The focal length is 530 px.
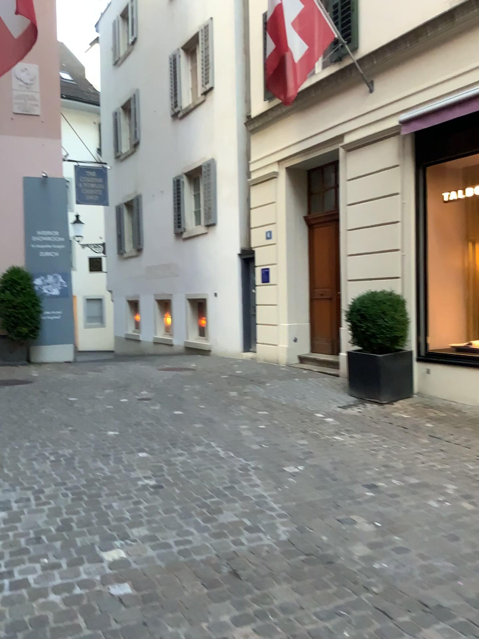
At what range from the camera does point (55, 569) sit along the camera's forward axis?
8.11 feet

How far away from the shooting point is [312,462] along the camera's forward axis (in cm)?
429

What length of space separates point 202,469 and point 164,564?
1.41m

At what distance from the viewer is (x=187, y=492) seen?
3521mm

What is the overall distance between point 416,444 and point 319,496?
1.78 m

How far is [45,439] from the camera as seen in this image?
461 cm

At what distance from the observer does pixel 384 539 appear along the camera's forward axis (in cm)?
295

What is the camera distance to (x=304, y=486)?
3.72 m

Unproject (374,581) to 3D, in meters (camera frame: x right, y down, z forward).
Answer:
(0.64, 1.27, 2.50)

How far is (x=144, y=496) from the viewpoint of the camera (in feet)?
11.1

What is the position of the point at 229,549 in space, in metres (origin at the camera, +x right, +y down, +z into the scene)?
(-0.05, 1.23, 2.76)

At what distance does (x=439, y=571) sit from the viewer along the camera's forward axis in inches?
104

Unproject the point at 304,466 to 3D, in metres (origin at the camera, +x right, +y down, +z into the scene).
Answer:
(0.51, 1.20, 4.16)

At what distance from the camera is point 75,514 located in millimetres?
3070
